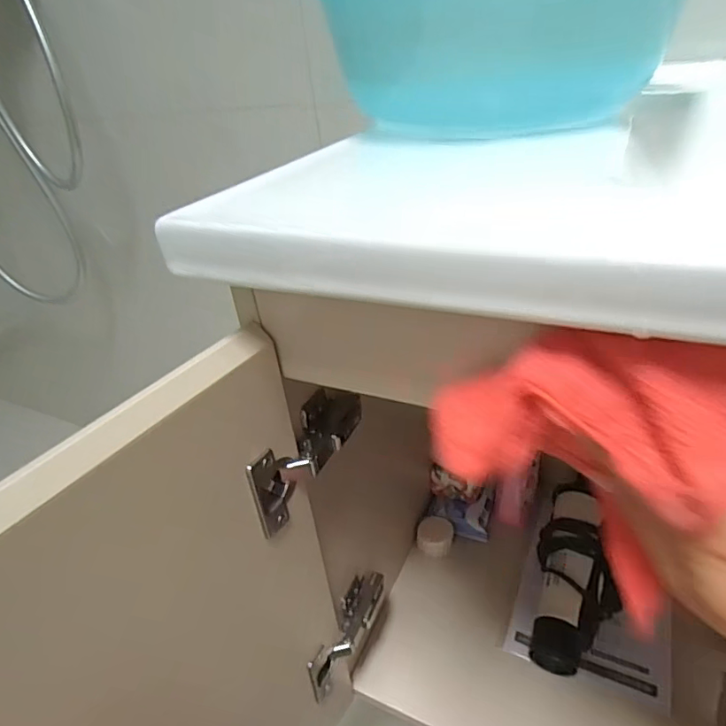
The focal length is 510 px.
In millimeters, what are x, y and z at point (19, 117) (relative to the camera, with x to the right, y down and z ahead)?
(-590, -423, 885)

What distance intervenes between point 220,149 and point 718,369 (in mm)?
1085

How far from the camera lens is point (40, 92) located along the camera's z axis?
0.919m

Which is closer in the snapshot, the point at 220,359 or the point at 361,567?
the point at 220,359

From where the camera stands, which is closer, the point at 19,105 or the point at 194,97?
the point at 19,105

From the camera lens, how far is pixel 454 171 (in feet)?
1.191

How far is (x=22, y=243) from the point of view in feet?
4.323

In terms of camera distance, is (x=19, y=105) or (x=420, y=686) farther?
(x=19, y=105)

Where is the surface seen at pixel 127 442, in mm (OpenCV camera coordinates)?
(-101, 34, 222)

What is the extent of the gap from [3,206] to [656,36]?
1.361 metres

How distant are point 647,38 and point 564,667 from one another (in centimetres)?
51.5

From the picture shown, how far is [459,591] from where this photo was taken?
0.584 m

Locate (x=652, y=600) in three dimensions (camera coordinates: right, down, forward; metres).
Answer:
(0.130, 0.107, 0.232)

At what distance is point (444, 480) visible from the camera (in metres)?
0.641

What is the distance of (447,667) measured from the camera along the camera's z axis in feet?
1.756

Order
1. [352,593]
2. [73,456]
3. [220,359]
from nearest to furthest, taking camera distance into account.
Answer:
[73,456] → [220,359] → [352,593]

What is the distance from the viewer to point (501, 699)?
517mm

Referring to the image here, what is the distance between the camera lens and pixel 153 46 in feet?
2.963

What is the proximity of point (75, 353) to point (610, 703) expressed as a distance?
4.240 ft

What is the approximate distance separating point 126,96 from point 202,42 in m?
0.185

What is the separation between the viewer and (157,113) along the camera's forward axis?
95.2 cm

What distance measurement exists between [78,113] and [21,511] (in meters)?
0.874

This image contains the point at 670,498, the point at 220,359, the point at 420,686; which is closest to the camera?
the point at 670,498
